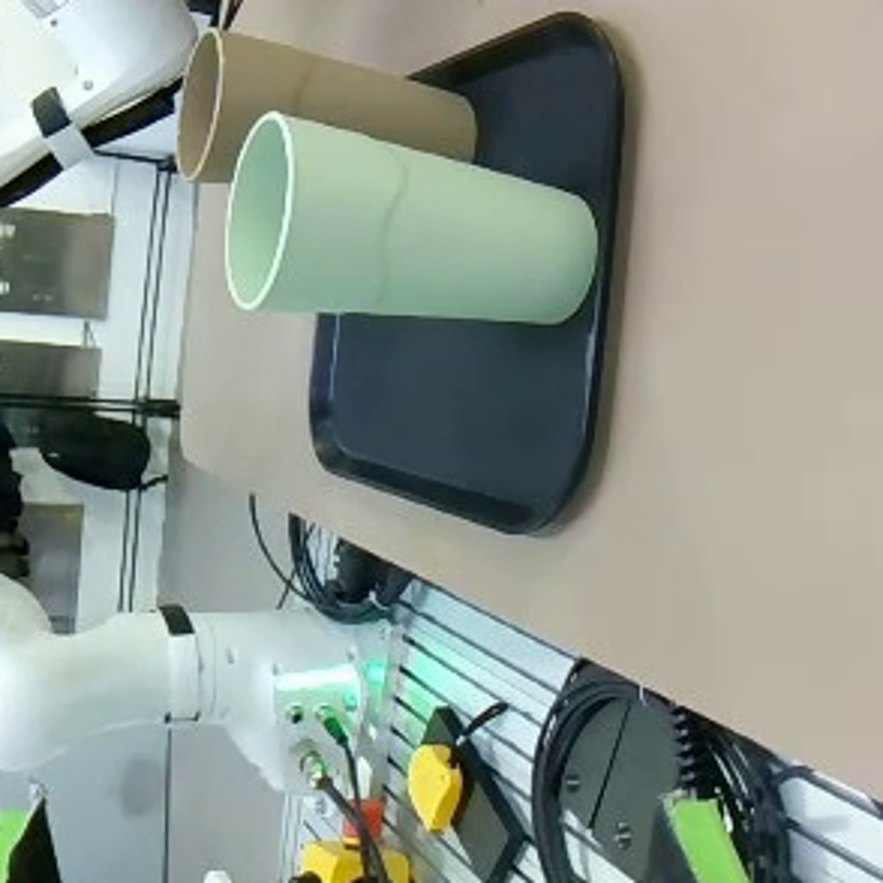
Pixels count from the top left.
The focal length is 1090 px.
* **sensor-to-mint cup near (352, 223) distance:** 43.5cm.
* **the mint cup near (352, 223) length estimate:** 17.3cm.
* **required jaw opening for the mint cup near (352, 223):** 7.2cm.
